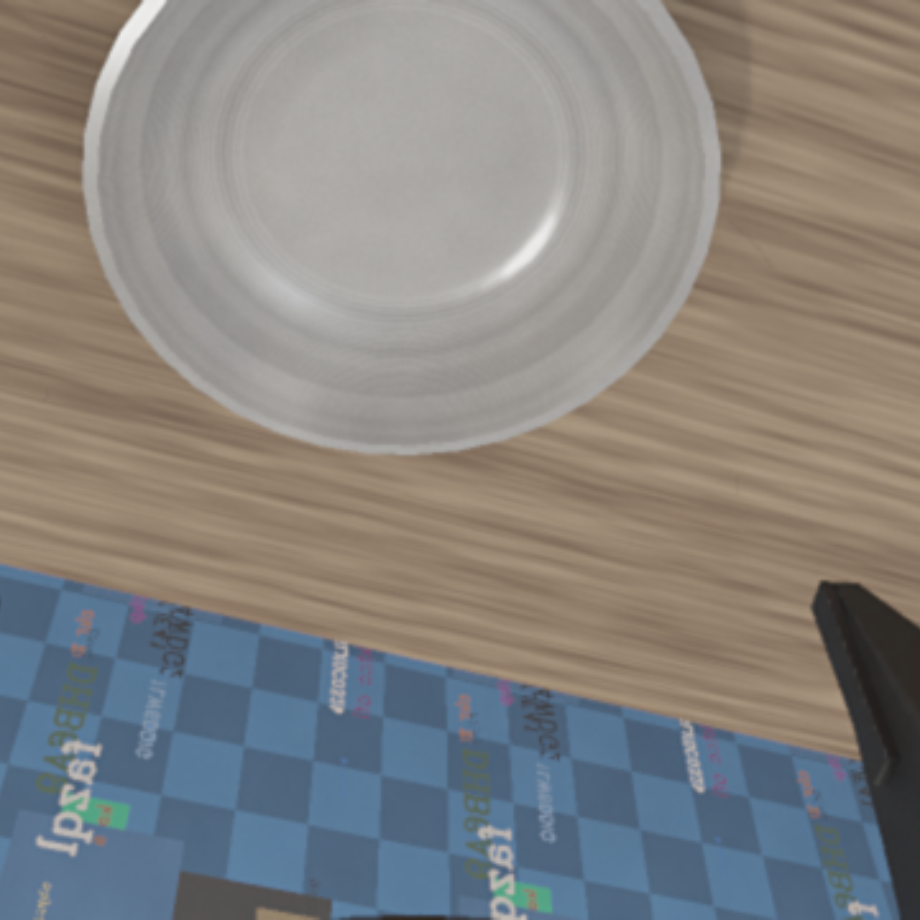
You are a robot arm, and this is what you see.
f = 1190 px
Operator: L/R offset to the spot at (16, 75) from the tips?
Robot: left 3.3 in
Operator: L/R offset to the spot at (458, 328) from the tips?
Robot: right 0.7 in
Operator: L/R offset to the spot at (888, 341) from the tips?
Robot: right 4.9 in
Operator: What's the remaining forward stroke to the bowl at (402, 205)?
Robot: ~5.6 in
